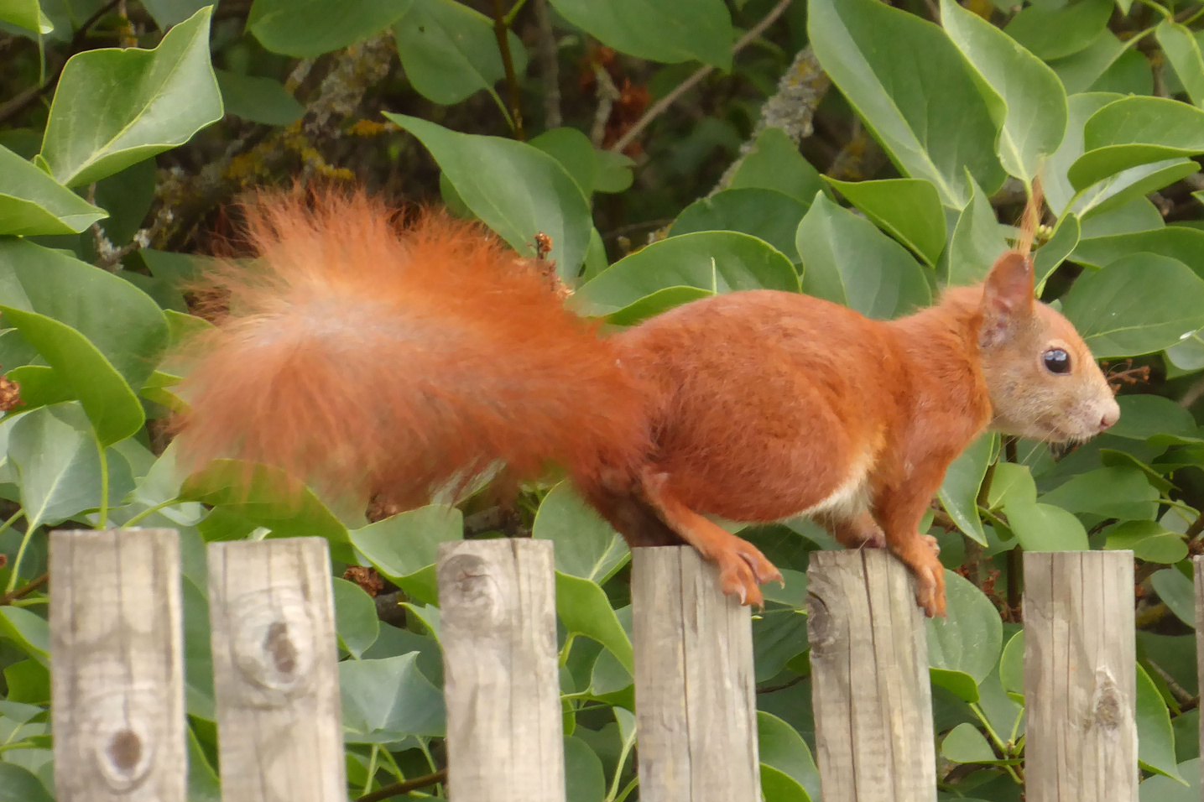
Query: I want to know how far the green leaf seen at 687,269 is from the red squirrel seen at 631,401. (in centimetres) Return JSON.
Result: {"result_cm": 22.4}
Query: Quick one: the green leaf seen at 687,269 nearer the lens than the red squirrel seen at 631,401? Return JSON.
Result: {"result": false}
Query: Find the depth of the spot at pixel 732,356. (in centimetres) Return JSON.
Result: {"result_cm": 78.2}
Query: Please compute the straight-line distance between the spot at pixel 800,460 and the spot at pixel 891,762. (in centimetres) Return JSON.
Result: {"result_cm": 11.7}
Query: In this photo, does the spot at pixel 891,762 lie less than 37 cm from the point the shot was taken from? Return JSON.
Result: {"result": false}
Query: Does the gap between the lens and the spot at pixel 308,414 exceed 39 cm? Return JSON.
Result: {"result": true}
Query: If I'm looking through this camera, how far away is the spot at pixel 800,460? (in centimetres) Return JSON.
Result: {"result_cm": 78.2}
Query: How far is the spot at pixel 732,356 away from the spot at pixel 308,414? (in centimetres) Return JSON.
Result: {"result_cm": 17.9}
